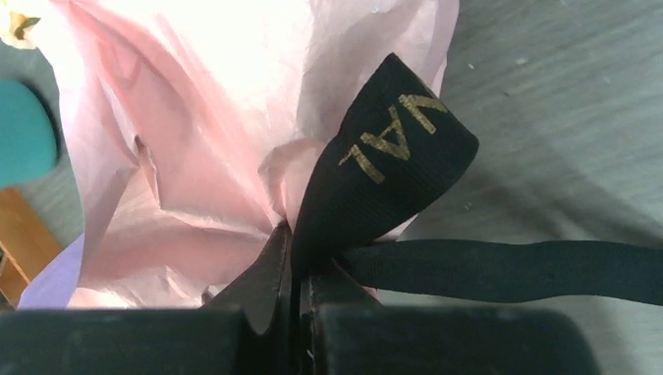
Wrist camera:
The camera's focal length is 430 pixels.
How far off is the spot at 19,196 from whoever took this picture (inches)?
roughly 18.4 in
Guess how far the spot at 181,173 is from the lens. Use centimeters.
roughly 16.9 cm
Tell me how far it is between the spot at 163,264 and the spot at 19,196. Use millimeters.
roughly 414 mm
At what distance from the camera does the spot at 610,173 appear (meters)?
roughly 0.194 m
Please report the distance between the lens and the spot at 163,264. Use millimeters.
roughly 173 mm
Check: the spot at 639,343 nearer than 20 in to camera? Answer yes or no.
yes
